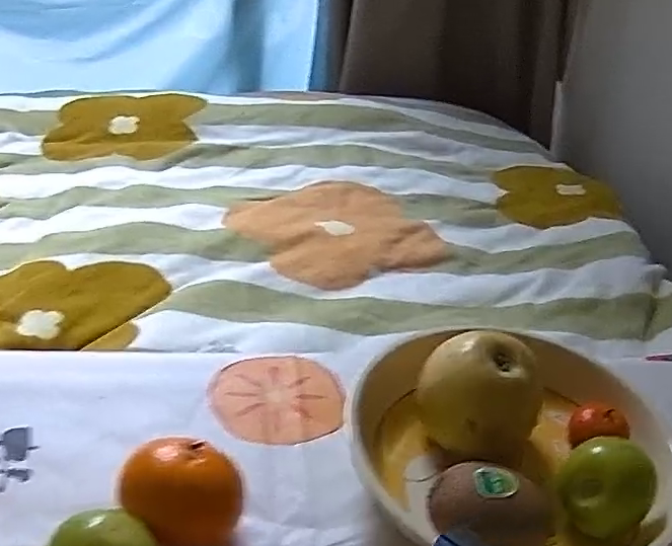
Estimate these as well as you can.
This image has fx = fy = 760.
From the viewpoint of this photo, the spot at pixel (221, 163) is 1.17 m away.
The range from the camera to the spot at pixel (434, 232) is 1.06 m.
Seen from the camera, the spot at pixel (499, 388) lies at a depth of 0.39 m.
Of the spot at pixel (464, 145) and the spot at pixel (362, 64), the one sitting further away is the spot at pixel (362, 64).
